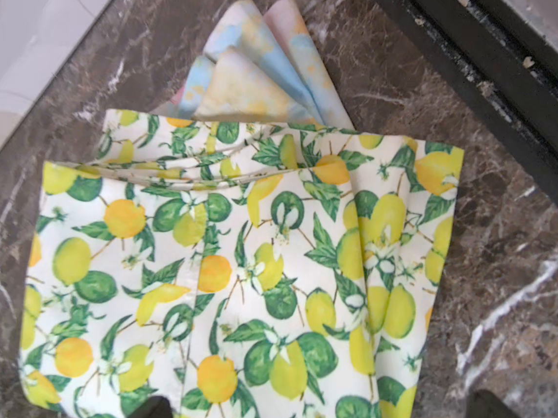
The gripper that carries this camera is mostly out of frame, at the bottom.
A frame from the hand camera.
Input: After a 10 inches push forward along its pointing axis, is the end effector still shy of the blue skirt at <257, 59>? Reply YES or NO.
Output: NO.
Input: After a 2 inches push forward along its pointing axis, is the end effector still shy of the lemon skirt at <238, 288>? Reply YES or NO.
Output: YES.
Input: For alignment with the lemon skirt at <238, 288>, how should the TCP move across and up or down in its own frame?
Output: Left by 1.8 inches / down by 1.1 inches.
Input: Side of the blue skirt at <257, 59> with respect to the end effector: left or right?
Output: Left.
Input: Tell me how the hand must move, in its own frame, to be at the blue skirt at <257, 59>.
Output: Left by 1.5 inches / up by 3.2 inches / forward by 6.7 inches.
